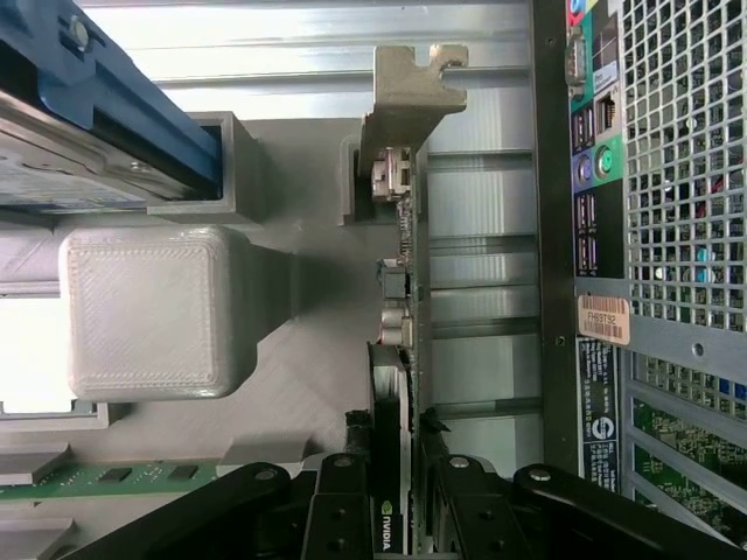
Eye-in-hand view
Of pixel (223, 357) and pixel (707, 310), pixel (223, 357) is higher.
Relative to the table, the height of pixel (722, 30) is 105 mm.
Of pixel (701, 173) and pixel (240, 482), pixel (701, 173) is lower.
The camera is 219 mm above the table.
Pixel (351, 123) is 0 mm above the table.
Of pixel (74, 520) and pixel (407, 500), pixel (74, 520) is lower.
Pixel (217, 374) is 142 mm above the table.
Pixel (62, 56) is 130 mm above the table.
